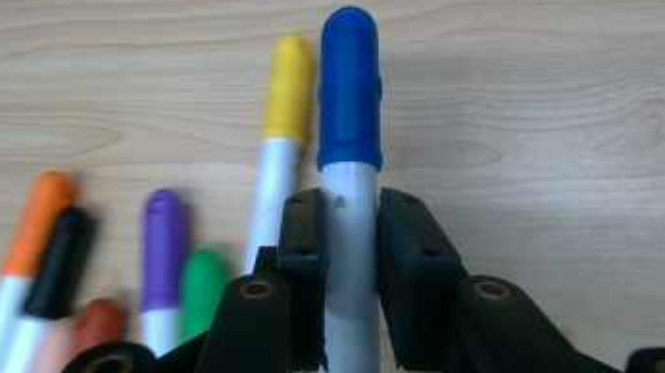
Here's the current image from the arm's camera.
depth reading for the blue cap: 108mm.
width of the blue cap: 17mm.
